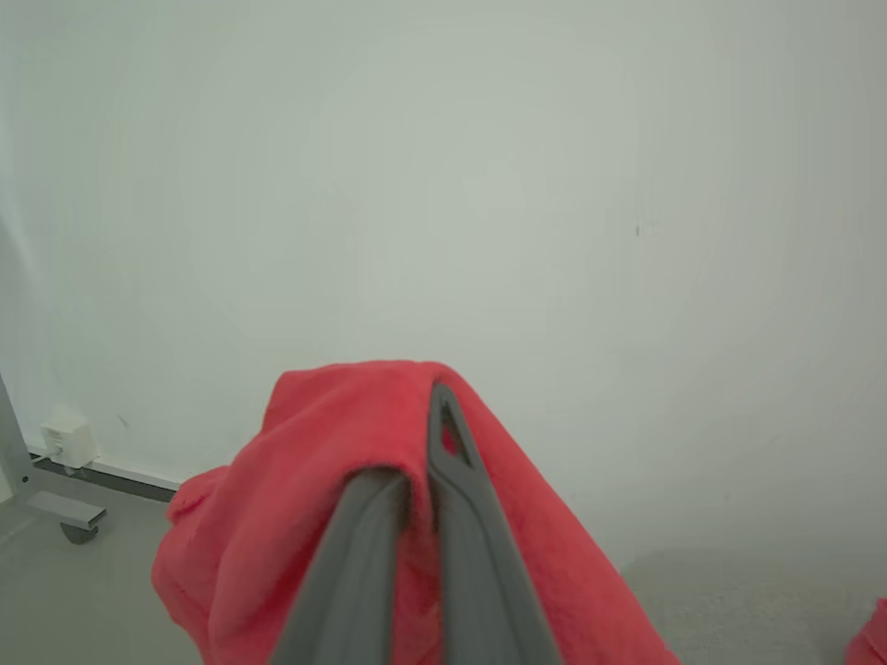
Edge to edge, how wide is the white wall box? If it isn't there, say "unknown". About 0.097 meters, judging by the image.
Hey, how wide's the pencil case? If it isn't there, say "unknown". unknown
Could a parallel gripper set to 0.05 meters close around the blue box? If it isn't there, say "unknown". unknown
